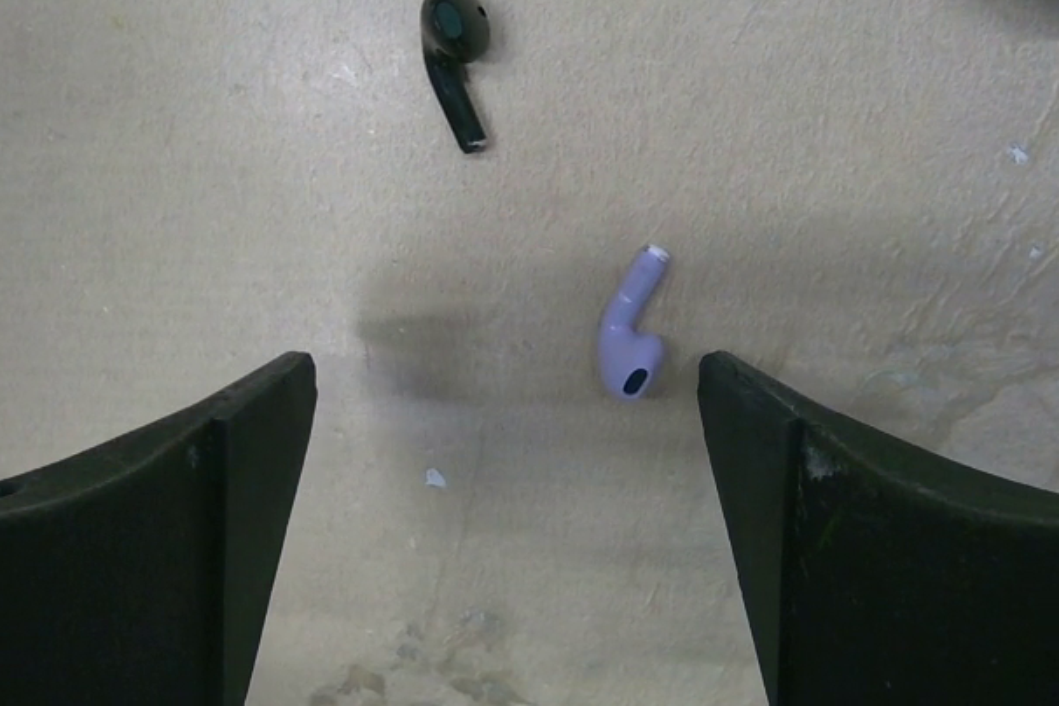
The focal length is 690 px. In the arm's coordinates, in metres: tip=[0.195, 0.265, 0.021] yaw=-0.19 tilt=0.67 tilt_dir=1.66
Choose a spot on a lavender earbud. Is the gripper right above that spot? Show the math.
Lavender earbud: pixel (629, 355)
Where the gripper would land: (516, 352)
Offset right in the picture ≈ 0.026 m
Offset up in the picture ≈ 0.002 m
Picture right, in the arm's axes = (cos(yaw), sin(yaw)) = (cos(-0.19), sin(-0.19)) = (0.982, -0.189)
Picture up, in the arm's axes = (-sin(yaw), cos(yaw)) = (0.189, 0.982)
Move = offset right × picture right + offset up × picture up = 0.026 × (0.982, -0.189) + 0.002 × (0.189, 0.982) = (0.026, -0.003) m
New position = tip + move = (0.195, 0.265) + (0.026, -0.003) = (0.221, 0.262) m
Distance to move = √(0.026² + (-0.003)²) = 0.026 m
Lined up (within 0.02 m)? 0.026 ≥ 0.02, so no
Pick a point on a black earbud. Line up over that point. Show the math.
Black earbud: pixel (455, 20)
Where the gripper would land: (516, 352)
Offset right in the picture ≈ -0.008 m
Offset up in the picture ≈ 0.071 m
Picture right, in the arm's axes = (cos(yaw), sin(yaw)) = (cos(-0.19), sin(-0.19)) = (0.982, -0.189)
Picture up, in the arm's axes = (-sin(yaw), cos(yaw)) = (0.189, 0.982)
Move = offset right × picture right + offset up × picture up = -0.008 × (0.982, -0.189) + 0.071 × (0.189, 0.982) = (0.006, 0.071) m
New position = tip + move = (0.195, 0.265) + (0.006, 0.071) = (0.201, 0.336) m
Distance to move = √(0.006² + 0.071²) = 0.071 m
Lined up before moving (within 0.02 m)? 0.071 ≥ 0.02, so no
